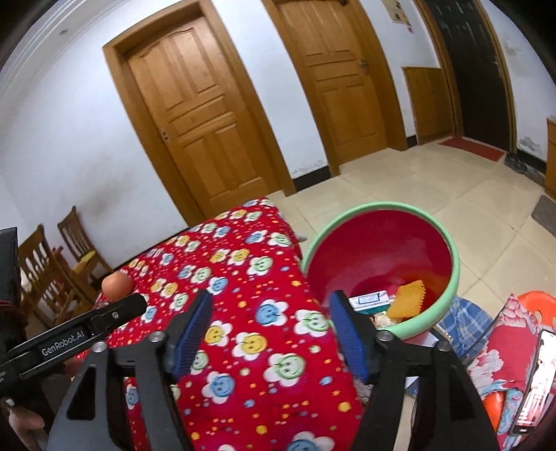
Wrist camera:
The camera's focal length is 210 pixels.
distant one of point <270, 294>, point <336, 152>: Point <336, 152>
point <176, 202> minus point <409, 194> depth: 0.4m
point <177, 159> depth estimate: 1.7m
point <409, 194> to point <270, 294> straight line: 1.4m
range point <177, 159> to point <253, 232>: 1.7m
distance from camera to point <253, 232>: 0.4m
3D dist point <336, 152> to point <270, 420>: 2.1m
